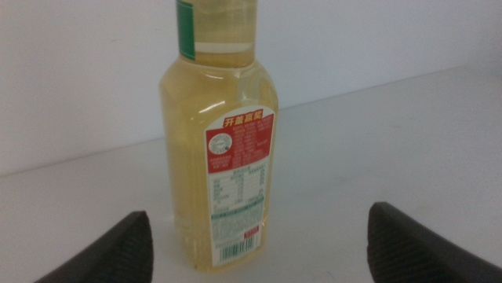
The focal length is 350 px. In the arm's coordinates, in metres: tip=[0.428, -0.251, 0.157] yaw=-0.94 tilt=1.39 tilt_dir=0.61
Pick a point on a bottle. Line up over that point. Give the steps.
Bottle: at (223, 158)
Where the gripper would land: below the picture
Error right in the picture ≈ -0.017 m
Error up in the picture ≈ 0.075 m
Picture right, in the arm's axes = (cos(yaw), sin(yaw)) = (cos(-0.94), sin(-0.94)) = (0.590, -0.808)
Picture up, in the arm's axes = (-sin(yaw), cos(yaw)) = (0.808, 0.590)
Move = error right · picture right + error up · picture up = -0.017 · (0.590, -0.808) + 0.075 · (0.808, 0.590) = (0.051, 0.058) m
New position = tip + move = (0.428, -0.251) + (0.051, 0.058) = (0.479, -0.193) m
Distance to move = √(0.051² + 0.058²) = 0.077 m
Lined up to begin with (within 0.02 m)? 0.077 ≥ 0.02, so no
